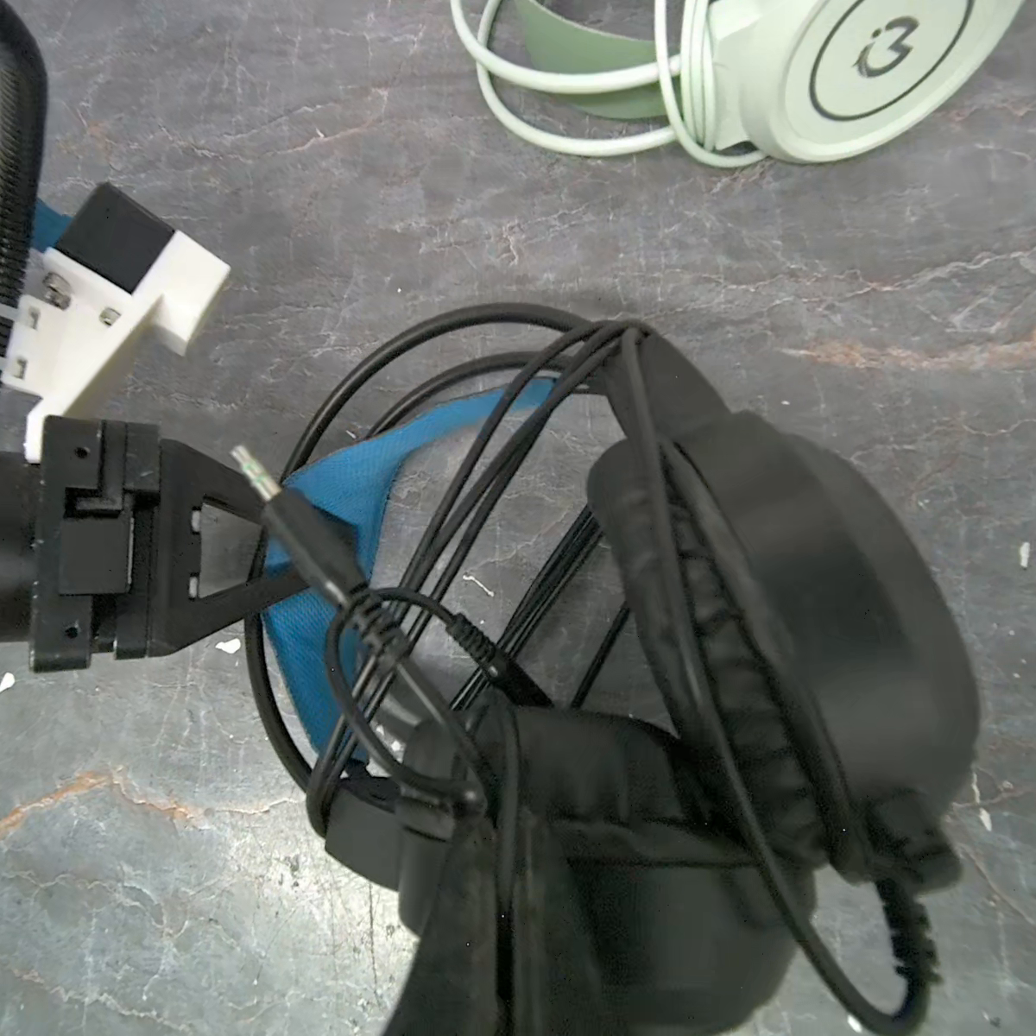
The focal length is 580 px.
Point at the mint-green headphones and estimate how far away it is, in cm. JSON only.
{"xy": [808, 80], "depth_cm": 21.3}
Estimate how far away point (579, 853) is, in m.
0.105
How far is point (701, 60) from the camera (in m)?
0.211
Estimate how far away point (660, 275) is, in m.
0.262
